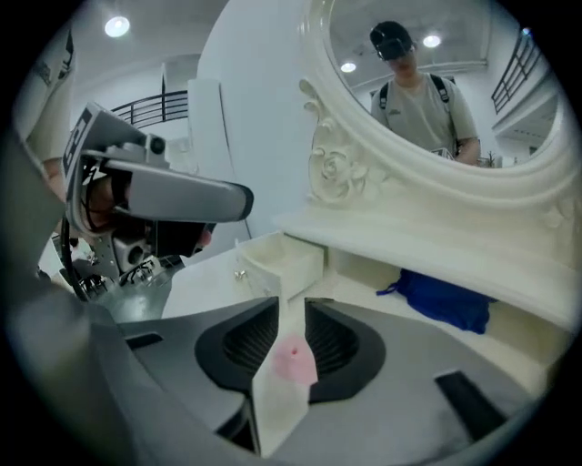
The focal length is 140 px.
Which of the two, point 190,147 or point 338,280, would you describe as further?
point 190,147

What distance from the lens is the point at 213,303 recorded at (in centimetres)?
22.5

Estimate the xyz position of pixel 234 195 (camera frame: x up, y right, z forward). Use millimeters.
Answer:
(21, -34, 78)

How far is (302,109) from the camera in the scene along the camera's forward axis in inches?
11.25

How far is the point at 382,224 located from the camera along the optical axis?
222mm

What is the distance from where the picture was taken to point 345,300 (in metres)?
0.187

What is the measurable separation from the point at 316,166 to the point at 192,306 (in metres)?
0.410

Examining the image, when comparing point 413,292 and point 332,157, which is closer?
point 413,292

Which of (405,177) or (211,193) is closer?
(211,193)

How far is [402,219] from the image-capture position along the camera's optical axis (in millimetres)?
198

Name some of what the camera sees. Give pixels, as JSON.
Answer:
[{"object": "blue pouch", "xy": [441, 299]}]

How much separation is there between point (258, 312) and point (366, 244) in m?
0.145

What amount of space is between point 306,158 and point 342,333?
38.5 centimetres

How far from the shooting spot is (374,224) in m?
0.226

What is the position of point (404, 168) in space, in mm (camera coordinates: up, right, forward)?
(93, 172, 163)

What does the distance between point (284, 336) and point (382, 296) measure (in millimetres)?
155

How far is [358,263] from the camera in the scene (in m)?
0.251

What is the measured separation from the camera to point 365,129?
18.6 cm
